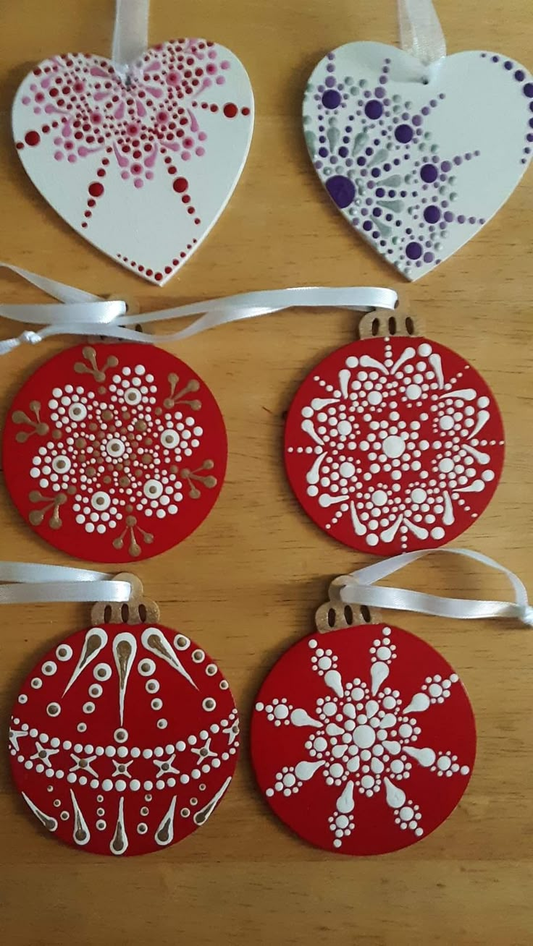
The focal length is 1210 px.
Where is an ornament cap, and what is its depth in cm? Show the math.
Location: (127, 607)
Endpoints: (91, 615), (153, 601)
Span in the image = √((153 - 91)² + (615 - 601)²) = 64 px
Physical span ≈ 2.1 cm
Depth = focal length × physical span / span in the image = 1210 × 2.1 / 64 = 39.7 cm
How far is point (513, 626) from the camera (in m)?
0.41
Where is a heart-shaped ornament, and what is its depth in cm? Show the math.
Location: (137, 147)
Endpoints: (18, 149), (249, 145)
Span in the image = √((249 - 18)² + (149 - 145)²) = 231 px
Physical span ≈ 7.9 cm
Depth = focal length × physical span / span in the image = 1210 × 7.9 / 231 = 41.4 cm
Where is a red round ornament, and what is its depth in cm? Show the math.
Location: (123, 738)
Endpoints: (66, 842), (184, 636)
Span in the image = √((184 - 66)² + (842 - 636)²) = 237 px
Physical span ≈ 7.9 cm
Depth = focal length × physical span / span in the image = 1210 × 7.9 / 237 = 40.3 cm
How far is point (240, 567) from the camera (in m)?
0.41
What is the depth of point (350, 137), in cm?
41.5
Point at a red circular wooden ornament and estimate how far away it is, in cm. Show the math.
Location: (362, 740)
Endpoints: (360, 628), (366, 853)
Span in the image = √((366 - 360)² + (853 - 628)²) = 225 px
Physical span ≈ 7.4 cm
Depth = focal length × physical span / span in the image = 1210 × 7.4 / 225 = 39.8 cm
